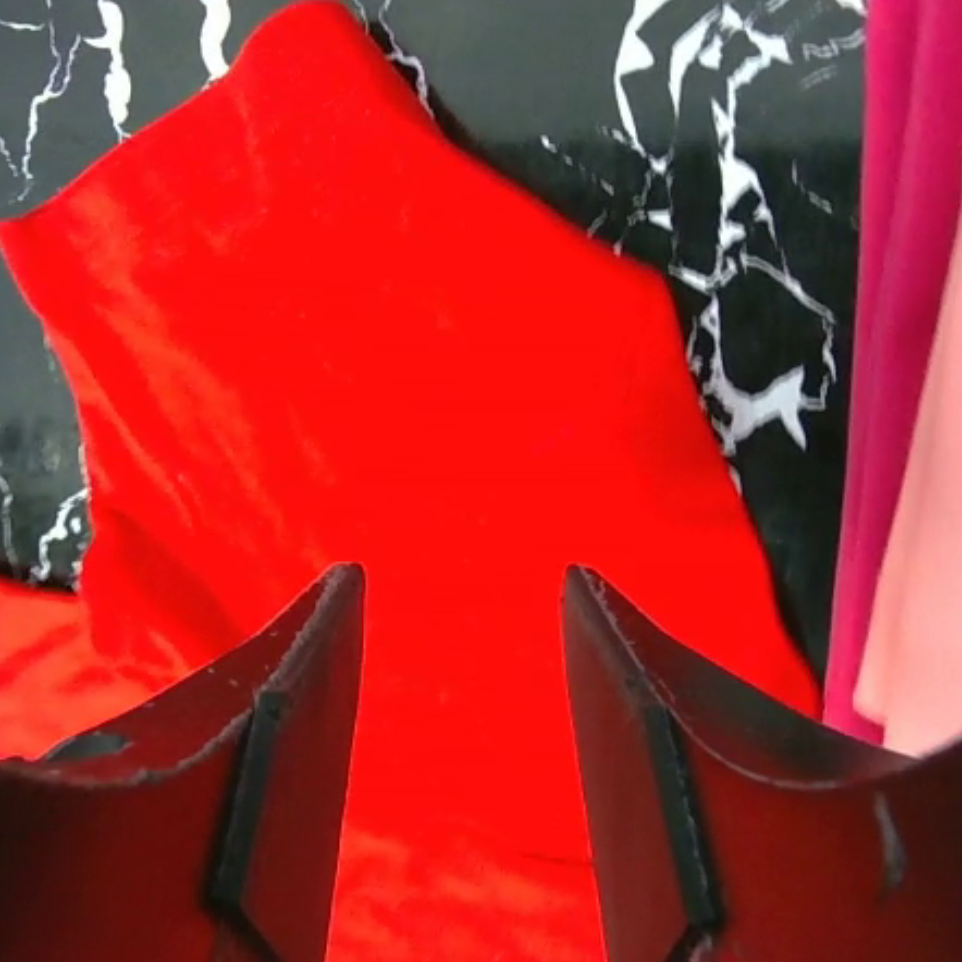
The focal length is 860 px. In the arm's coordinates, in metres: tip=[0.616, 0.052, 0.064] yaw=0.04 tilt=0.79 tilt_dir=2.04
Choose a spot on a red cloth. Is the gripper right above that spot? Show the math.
Red cloth: at (338, 347)
Where the gripper would land: (542, 520)
Gap right in the image ≈ -0.051 m
Gap up in the image ≈ 0.038 m
Image right, in the arm's axes = (cos(yaw), sin(yaw)) = (cos(0.04), sin(0.04)) = (0.999, 0.040)
Image up, in the arm's axes = (-sin(yaw), cos(yaw)) = (-0.040, 0.999)
Move = gap right × image right + gap up × image up = -0.051 × (0.999, 0.040) + 0.038 × (-0.040, 0.999) = (-0.052, 0.036) m
Target = tip + move = (0.616, 0.052) + (-0.052, 0.036) = (0.564, 0.088) m
Distance to move = √((-0.052)² + 0.036²) = 0.063 m
Lined up (within 0.02 m)? 0.063 ≥ 0.02, so no
